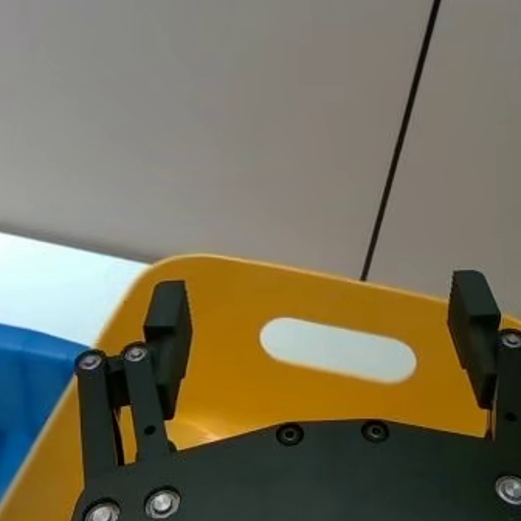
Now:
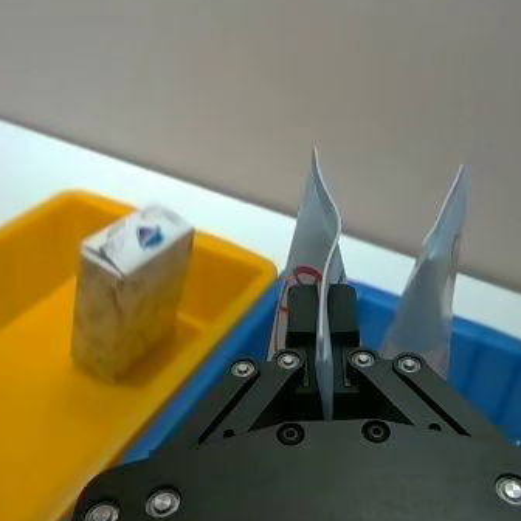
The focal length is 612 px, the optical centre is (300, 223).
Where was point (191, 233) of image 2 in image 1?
out of view
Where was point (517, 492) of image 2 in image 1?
on the gripper
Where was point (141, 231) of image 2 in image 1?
out of view
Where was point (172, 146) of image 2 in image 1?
out of view
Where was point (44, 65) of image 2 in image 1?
out of view
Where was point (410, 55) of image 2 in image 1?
out of view
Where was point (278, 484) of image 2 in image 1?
on the gripper
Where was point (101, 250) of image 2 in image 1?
out of view
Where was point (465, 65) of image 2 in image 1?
out of view
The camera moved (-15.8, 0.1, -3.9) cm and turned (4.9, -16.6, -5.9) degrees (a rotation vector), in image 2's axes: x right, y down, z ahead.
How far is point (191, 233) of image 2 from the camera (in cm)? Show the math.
Match in image 1: out of view, so can't triangulate
Depth by eye ~ 35.4 cm
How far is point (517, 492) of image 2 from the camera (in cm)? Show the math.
Match in image 1: it moves with the camera, so can't triangulate
Depth by eye ~ 10.6 cm
